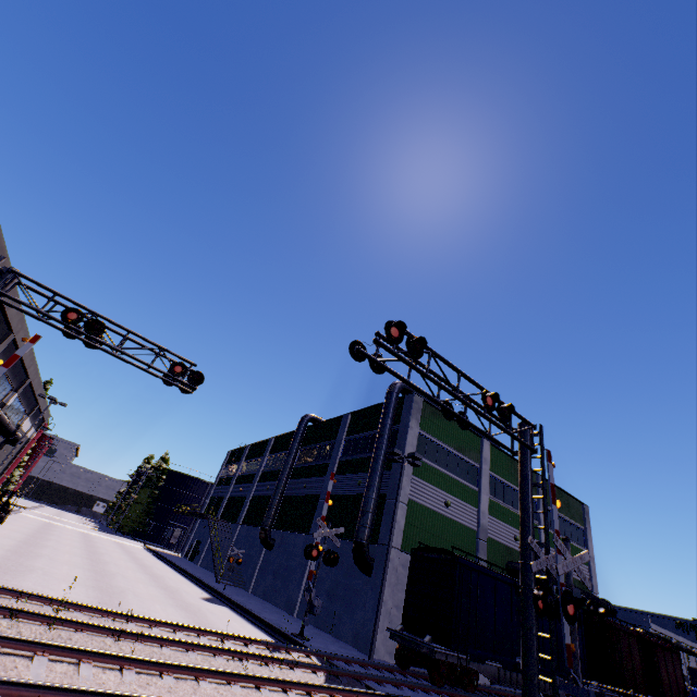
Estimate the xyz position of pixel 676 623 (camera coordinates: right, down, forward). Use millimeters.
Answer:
(74551, 62435, 79125)

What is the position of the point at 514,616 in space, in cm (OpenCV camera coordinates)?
(808, 1306, 1695)

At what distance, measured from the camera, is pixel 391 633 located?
15789 mm

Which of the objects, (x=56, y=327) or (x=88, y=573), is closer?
(x=56, y=327)

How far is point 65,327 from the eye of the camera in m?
14.2

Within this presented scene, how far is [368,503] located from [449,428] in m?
9.04

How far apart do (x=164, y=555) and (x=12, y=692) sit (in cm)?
4285

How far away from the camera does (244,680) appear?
862cm

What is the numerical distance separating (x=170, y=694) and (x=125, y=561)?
85.1ft

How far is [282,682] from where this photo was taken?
29.9 feet

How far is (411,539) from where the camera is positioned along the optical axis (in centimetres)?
2111

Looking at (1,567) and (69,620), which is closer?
(69,620)

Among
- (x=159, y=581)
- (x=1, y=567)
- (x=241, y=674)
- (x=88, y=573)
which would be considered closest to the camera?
(x=241, y=674)

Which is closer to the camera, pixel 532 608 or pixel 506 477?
pixel 532 608

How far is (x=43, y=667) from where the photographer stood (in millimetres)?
6441

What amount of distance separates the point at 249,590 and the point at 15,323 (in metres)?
26.1

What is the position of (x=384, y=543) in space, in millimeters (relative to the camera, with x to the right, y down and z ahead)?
(2092, 11210, 19984)

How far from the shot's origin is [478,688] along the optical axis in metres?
17.2

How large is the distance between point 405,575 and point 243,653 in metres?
12.0

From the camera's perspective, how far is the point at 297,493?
3142 centimetres

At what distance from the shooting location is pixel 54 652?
6910 mm

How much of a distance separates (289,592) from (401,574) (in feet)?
32.9

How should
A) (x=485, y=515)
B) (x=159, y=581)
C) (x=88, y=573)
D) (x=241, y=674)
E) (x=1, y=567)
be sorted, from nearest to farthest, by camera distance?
(x=241, y=674) < (x=1, y=567) < (x=88, y=573) < (x=159, y=581) < (x=485, y=515)
